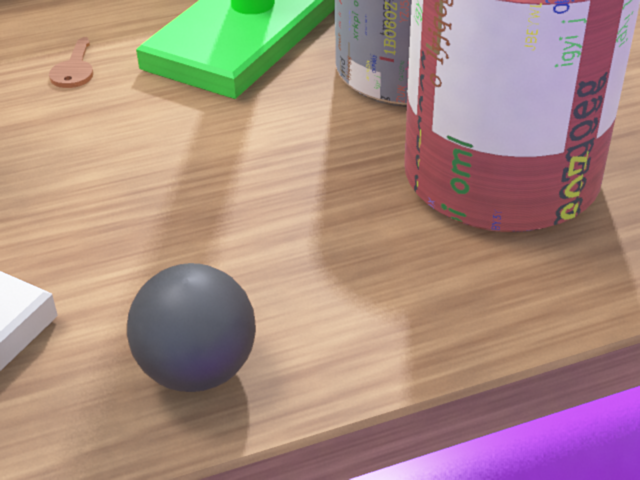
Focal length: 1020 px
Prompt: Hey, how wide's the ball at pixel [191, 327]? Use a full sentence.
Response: From the image, the width of the ball at pixel [191, 327] is estimated at 0.041 metres.

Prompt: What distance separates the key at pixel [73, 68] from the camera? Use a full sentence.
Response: The scene depth at the key at pixel [73, 68] is 0.498 metres.

